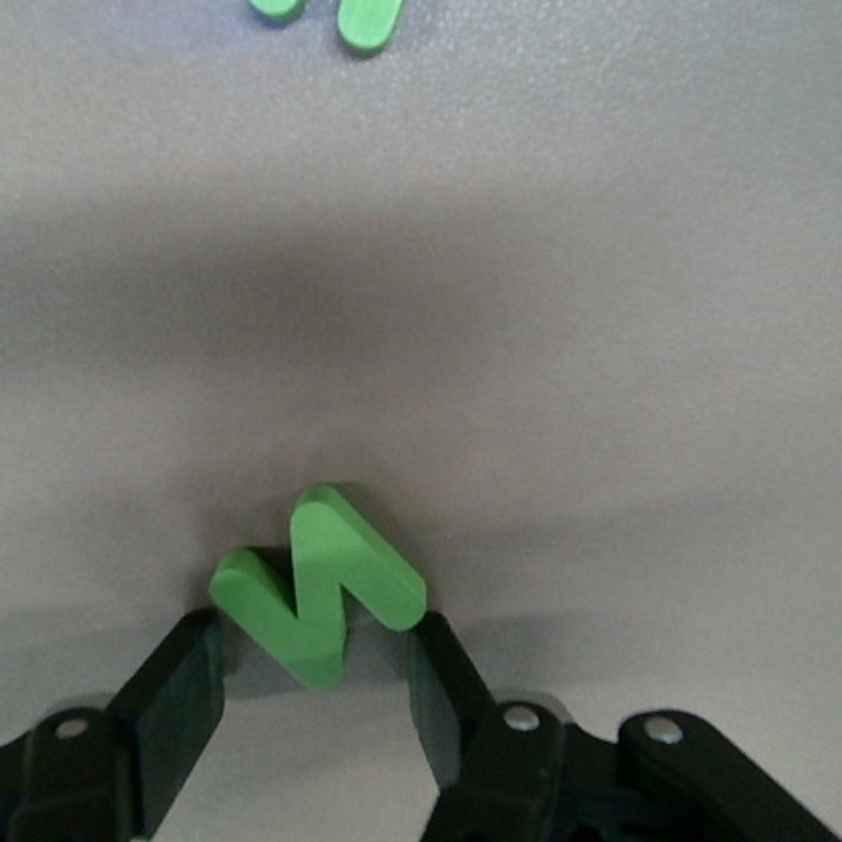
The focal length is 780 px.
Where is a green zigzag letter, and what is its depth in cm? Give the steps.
Location: (318, 591)
Edges: (264, 648), (379, 533)
Apparent size = √((379 - 264)² + (648 - 533)²) = 163 px
True size ≈ 3.1 cm
Depth = focal length × true size / apparent size = 780 × 3.1 / 163 = 14.8 cm
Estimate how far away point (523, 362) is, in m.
0.137
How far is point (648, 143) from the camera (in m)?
0.126
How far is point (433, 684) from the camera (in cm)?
13.0
